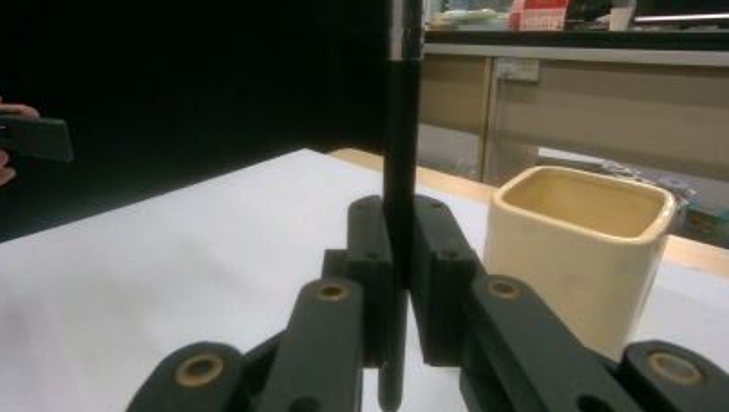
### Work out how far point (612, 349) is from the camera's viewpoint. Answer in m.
0.213 m

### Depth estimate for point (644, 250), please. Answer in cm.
18.5 cm

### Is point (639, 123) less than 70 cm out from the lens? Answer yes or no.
no

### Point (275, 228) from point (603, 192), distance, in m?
0.312 m

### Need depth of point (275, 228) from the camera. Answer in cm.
43.4 cm

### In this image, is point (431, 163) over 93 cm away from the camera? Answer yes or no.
yes

